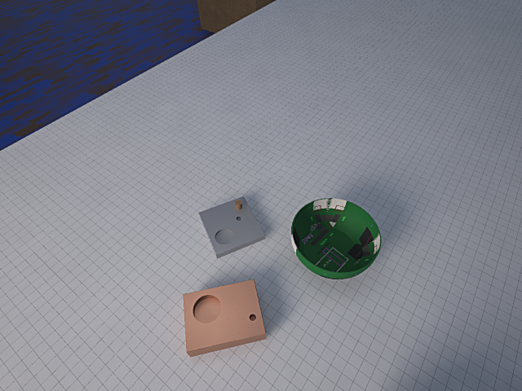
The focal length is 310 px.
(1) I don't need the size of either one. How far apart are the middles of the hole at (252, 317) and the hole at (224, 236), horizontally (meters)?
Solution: 0.097 m
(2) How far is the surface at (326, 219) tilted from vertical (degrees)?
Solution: 37°
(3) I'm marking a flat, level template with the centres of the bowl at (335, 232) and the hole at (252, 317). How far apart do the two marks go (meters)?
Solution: 0.111 m
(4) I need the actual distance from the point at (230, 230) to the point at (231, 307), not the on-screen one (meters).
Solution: 0.091 m
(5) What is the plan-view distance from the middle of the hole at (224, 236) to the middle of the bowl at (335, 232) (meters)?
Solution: 0.116 m
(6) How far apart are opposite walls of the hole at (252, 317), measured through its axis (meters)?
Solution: 0.006 m
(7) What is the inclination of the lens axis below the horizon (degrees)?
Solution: 51°
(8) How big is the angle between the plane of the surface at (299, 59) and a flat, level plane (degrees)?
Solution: 0°
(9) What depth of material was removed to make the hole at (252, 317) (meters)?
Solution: 0.006 m
